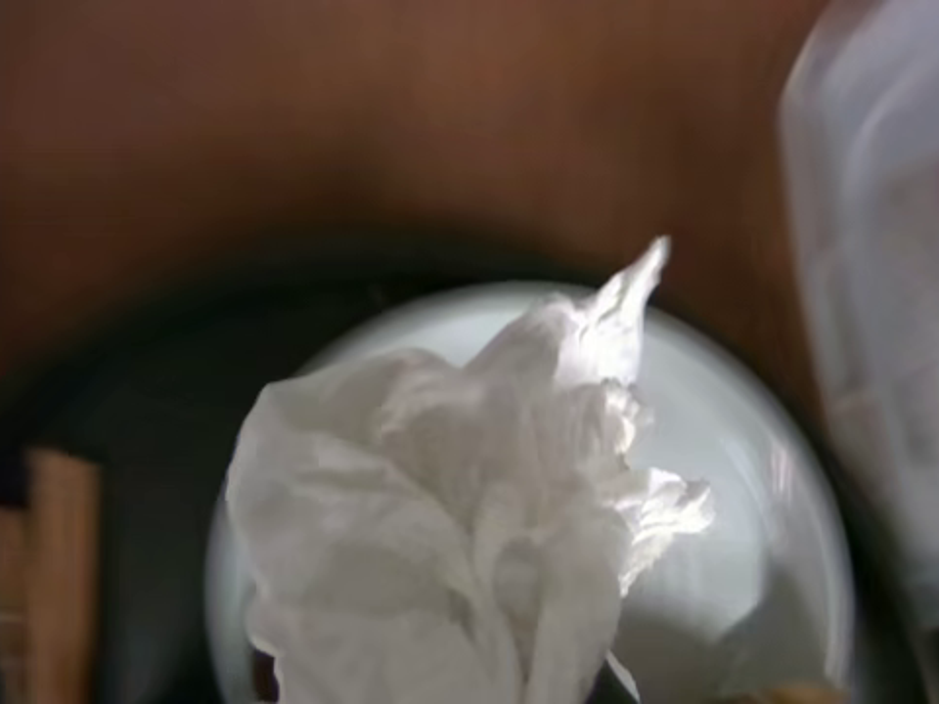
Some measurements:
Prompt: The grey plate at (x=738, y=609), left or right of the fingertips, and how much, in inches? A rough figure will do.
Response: right by 3in

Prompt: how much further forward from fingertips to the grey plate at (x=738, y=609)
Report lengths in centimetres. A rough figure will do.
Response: around 10cm

